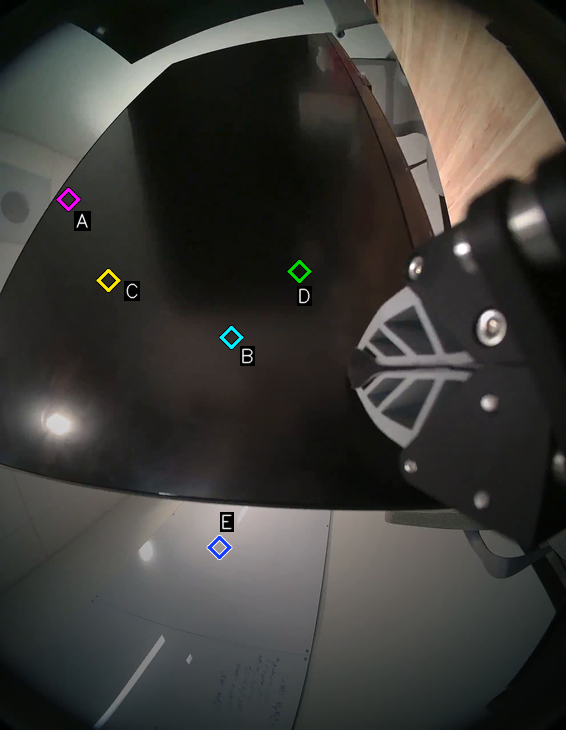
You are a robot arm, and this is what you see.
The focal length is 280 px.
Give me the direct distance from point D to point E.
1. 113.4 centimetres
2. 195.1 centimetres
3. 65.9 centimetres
2. 195.1 centimetres

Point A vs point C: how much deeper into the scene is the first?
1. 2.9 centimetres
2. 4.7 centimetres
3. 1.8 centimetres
2. 4.7 centimetres

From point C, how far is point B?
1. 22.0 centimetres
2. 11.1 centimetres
2. 11.1 centimetres

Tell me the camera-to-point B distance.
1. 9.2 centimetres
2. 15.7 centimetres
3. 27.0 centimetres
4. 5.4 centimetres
2. 15.7 centimetres

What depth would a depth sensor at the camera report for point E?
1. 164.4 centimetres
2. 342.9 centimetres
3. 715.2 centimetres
1. 164.4 centimetres

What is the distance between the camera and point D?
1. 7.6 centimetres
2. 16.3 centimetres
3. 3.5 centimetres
2. 16.3 centimetres

